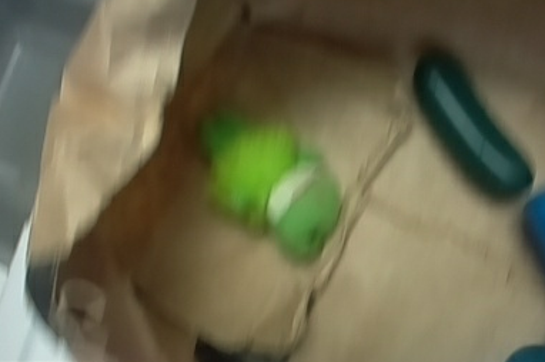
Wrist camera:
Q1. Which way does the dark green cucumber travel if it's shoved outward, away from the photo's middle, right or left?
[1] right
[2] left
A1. 1

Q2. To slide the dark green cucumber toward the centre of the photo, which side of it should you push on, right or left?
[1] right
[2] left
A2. 1

